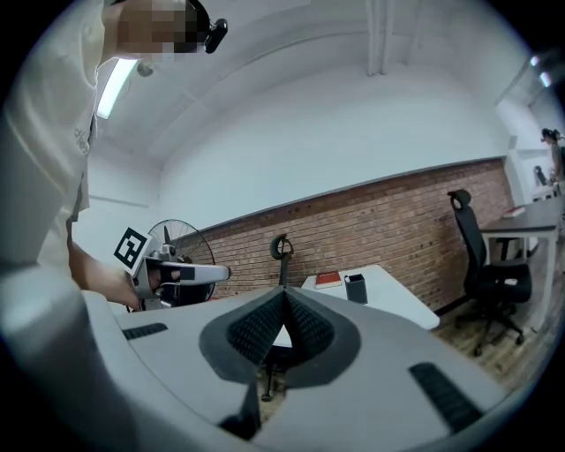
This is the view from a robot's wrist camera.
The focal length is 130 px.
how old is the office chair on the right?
Can't tell the chair's age from a photo.

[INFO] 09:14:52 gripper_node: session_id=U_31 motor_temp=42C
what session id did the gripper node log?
U_31

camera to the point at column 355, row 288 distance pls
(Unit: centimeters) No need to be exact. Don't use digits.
fifty centimetres

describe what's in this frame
A fisheye view from a gripper with black ribbed fingers, looking across a room with a white table, a brick wall, an office chair, and a person on the left holding a gripper device with a square marker.

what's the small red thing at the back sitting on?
the white table

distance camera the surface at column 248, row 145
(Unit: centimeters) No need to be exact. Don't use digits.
one hundred thirty-three centimetres

